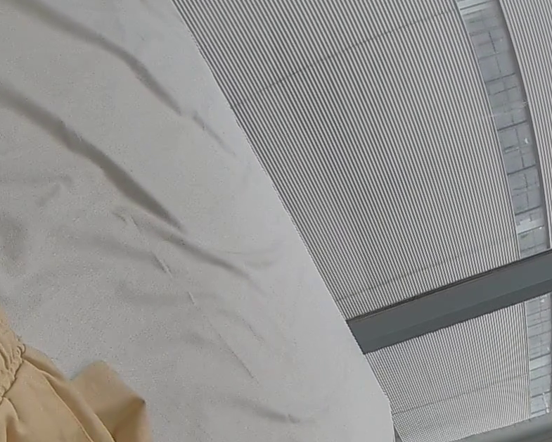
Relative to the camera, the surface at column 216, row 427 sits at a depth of 0.375 meters.
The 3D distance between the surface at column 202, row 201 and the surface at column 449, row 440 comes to 1.822 meters.
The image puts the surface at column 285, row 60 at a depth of 1.187 meters.
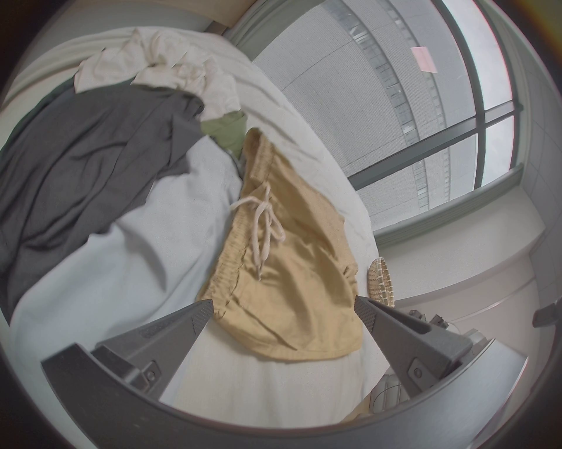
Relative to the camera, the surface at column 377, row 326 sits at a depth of 0.064 meters.
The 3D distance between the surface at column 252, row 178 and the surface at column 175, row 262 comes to 0.155 meters.
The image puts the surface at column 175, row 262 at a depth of 0.102 meters.
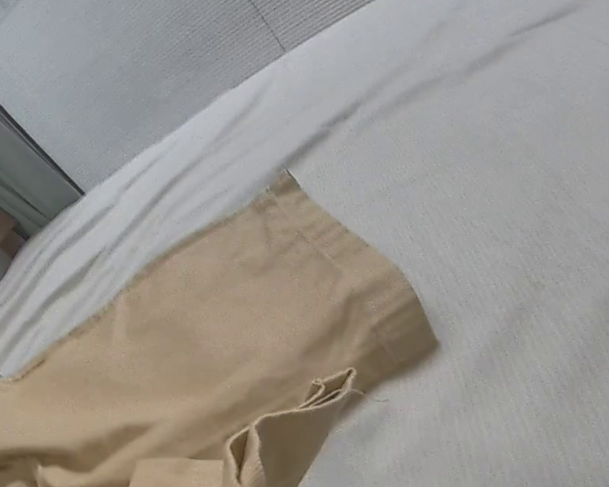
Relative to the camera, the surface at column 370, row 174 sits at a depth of 0.312 meters.
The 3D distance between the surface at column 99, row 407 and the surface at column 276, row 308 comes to 0.150 meters.
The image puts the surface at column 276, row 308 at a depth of 0.249 meters.
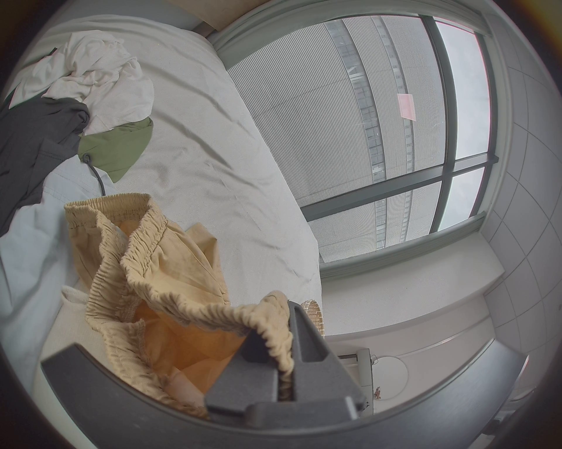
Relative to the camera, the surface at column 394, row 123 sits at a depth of 0.920 meters.
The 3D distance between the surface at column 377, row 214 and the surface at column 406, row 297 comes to 1.115 meters.
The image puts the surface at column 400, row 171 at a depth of 1.168 meters.
